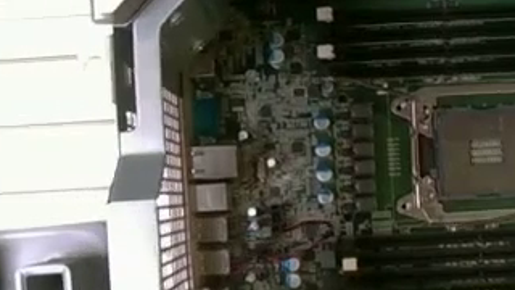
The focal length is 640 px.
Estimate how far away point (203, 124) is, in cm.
34.7
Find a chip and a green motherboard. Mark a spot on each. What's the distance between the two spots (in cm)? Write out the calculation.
Chip: pixel (486, 147), depth ~ 35.6 cm
Green motherboard: pixel (475, 210), depth ~ 35.8 cm
Difference across the image ~ 3.6 cm
Depth difference = 35.8 - 35.6 = 0.2 cm
Total distance = sqrt(difference across the image**2 + depth difference**2) = sqrt(3.6**2 + 0.2**2) = 3.6 cm
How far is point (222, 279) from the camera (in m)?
0.350
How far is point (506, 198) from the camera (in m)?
0.357
